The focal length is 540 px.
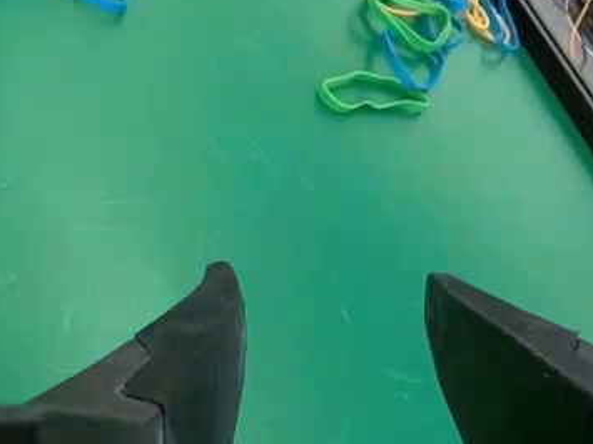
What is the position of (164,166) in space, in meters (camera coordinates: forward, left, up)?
(0.241, 0.059, 0.025)

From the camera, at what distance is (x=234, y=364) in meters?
0.09

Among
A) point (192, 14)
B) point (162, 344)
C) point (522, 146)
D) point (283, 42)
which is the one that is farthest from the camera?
point (522, 146)

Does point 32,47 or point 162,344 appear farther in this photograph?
point 32,47

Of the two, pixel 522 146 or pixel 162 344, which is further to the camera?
pixel 522 146

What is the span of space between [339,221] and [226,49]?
112 mm

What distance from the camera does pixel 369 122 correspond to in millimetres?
315

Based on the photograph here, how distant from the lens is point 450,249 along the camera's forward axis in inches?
11.66

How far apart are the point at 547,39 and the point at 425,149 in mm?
196

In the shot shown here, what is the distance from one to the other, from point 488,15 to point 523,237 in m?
0.20

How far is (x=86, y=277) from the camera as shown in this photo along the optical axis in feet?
0.67

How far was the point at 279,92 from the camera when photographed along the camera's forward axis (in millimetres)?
293

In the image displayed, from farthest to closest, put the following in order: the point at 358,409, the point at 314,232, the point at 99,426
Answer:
1. the point at 314,232
2. the point at 358,409
3. the point at 99,426

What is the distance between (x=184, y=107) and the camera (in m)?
0.26

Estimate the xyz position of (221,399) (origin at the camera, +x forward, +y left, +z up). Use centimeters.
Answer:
(8.1, 1.1, -2.6)

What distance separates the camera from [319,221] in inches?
10.47

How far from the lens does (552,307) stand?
31.2cm

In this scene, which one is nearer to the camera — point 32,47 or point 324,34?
point 32,47

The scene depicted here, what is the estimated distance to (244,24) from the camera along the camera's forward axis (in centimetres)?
30.6

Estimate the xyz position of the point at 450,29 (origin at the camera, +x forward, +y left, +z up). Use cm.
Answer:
(37.0, -10.6, 13.4)

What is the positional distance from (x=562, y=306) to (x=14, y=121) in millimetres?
300

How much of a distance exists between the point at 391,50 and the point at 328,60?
0.04 meters

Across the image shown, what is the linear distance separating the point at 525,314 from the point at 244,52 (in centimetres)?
24.4
